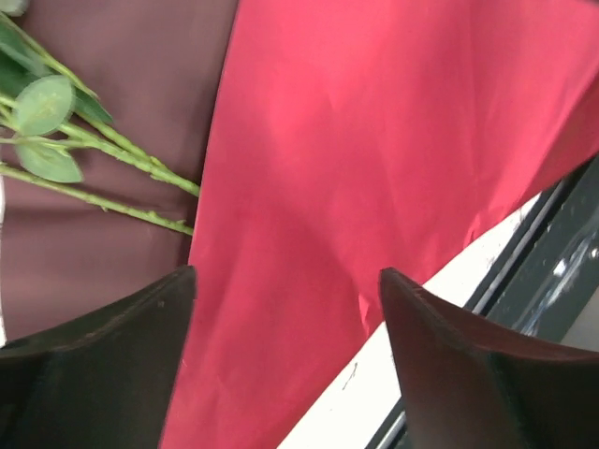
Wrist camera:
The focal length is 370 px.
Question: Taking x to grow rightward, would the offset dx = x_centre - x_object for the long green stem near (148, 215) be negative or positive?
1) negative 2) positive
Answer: 2

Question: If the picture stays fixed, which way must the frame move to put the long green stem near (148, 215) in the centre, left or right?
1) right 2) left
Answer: 2

